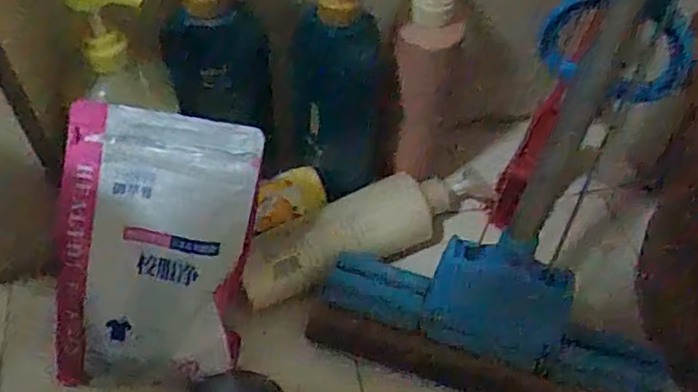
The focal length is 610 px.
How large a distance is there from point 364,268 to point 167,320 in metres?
0.167

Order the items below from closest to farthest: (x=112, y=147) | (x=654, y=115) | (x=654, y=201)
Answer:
(x=112, y=147), (x=654, y=115), (x=654, y=201)

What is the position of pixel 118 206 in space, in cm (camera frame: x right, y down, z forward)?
(-17.9, 0.8, 47.7)

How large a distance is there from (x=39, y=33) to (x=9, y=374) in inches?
11.06

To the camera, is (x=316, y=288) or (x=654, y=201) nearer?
(x=316, y=288)

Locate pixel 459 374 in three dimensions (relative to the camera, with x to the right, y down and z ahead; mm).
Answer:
(92, 148, 511)

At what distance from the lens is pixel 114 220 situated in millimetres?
478

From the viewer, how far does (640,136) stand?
54.6cm

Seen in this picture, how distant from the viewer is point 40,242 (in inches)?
20.67

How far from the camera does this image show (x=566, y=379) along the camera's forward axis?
492mm

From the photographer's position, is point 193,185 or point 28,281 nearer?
point 193,185

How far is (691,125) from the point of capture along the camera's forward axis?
0.533 m

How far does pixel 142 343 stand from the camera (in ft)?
1.642

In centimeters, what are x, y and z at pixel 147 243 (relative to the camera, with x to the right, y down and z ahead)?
(-15.8, 3.7, 48.1)

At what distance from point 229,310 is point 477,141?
1.051 feet

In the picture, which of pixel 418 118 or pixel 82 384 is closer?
pixel 82 384

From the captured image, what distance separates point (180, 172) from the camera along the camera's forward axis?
47.4 centimetres

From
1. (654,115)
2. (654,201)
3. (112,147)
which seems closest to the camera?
(112,147)

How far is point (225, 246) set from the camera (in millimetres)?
476

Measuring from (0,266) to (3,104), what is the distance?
0.173 meters

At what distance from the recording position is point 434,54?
1.768 feet

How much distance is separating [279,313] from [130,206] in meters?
0.156

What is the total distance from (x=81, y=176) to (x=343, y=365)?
0.870 ft
